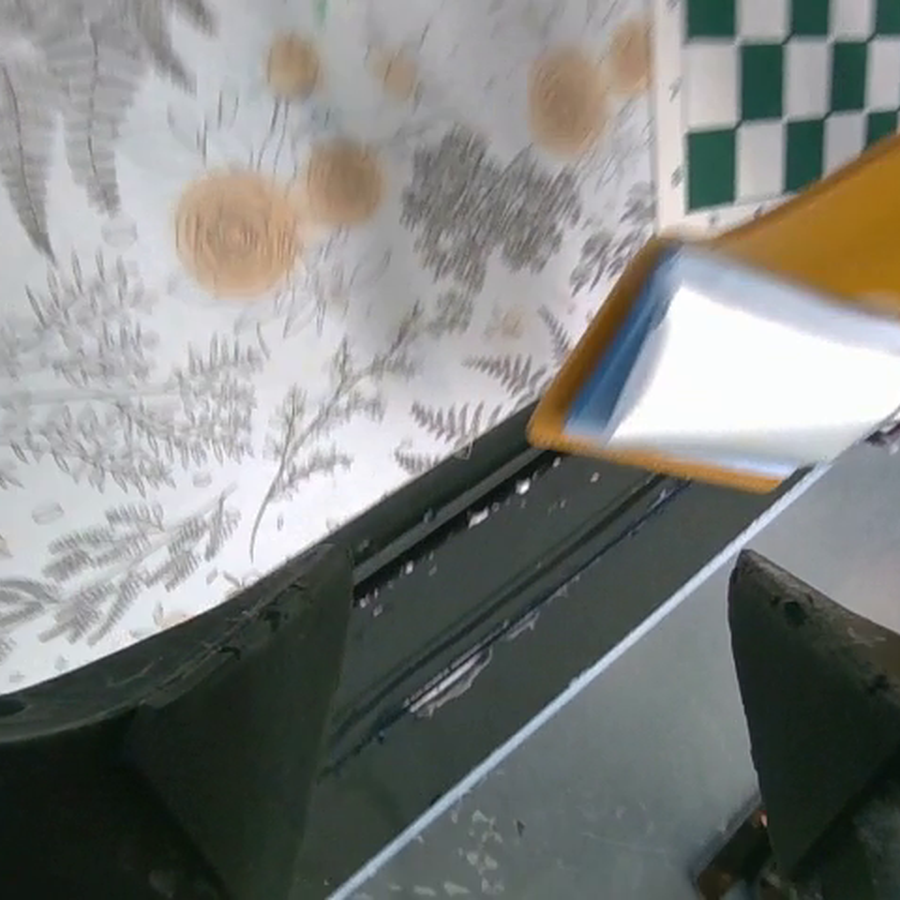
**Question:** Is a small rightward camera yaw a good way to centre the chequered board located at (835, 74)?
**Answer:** yes

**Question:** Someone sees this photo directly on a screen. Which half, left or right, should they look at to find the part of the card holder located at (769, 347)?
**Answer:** right

